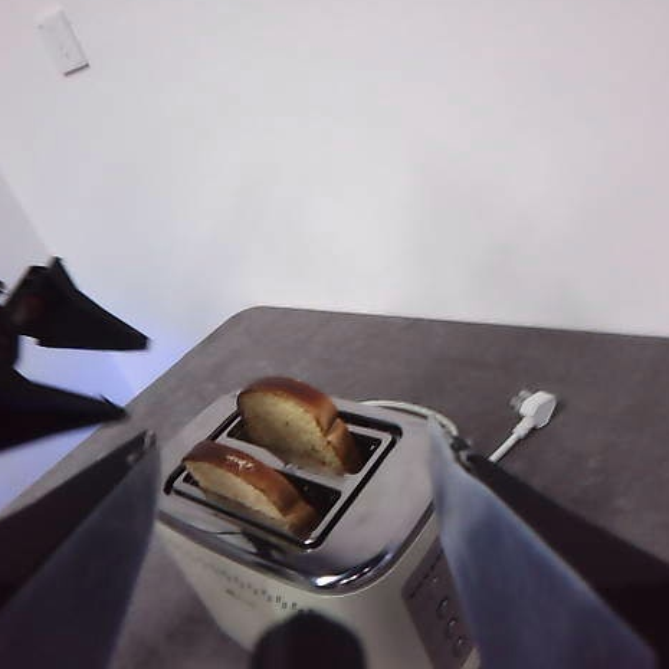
Q: How far away from the fingertips is the bread near (x=291, y=417)? Tell me briefly.
A: 37.0 centimeters, roughly.
Q: The gripper needs to line up with the toaster; what side-to-side move does that take? Tell me briefly.
A: That's 0.8 centimeters to the right.
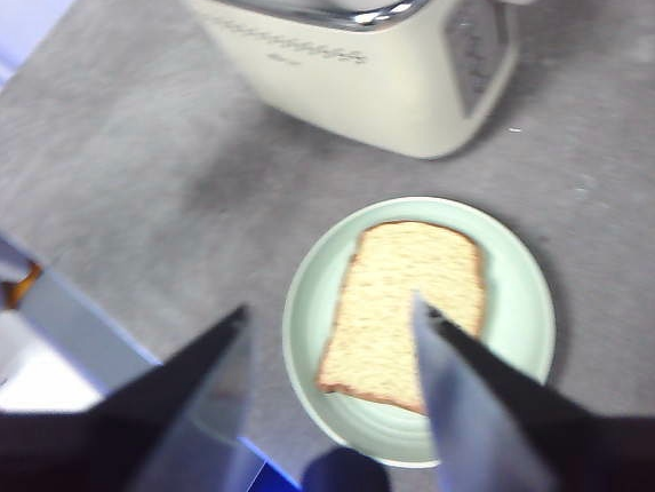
Q: How far away from the fingertips is the bread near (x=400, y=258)? Tell me briefly.
A: 29.1 centimeters, roughly.
Q: The gripper needs to line up with the toaster; what side-to-side move does that take? Tell me briefly.
A: That's 2.6 centimeters to the right.
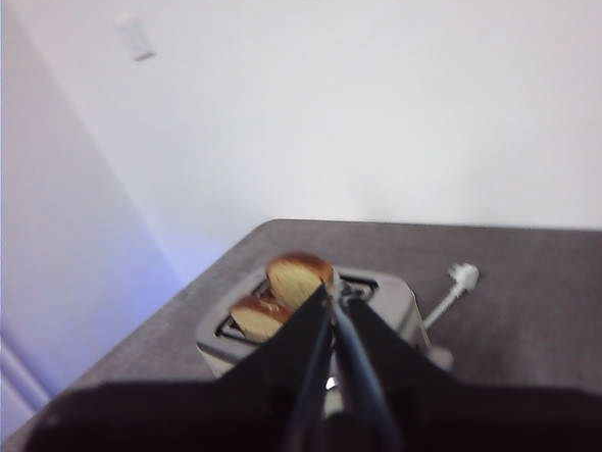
Q: How far away from the fingertips is the bread near (x=296, y=273)? Tell me briefly.
A: 39.8 centimeters, roughly.
